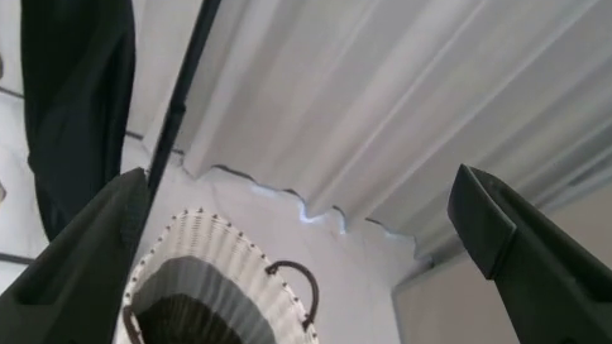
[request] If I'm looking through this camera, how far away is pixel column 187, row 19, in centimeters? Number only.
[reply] 113.8
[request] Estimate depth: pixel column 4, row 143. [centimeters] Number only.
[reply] 119.4
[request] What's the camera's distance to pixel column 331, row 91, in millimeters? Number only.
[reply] 1329
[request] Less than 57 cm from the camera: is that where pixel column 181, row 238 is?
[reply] No.
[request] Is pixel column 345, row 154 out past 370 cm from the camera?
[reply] No.
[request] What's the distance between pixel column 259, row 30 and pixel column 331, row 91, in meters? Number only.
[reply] 0.303
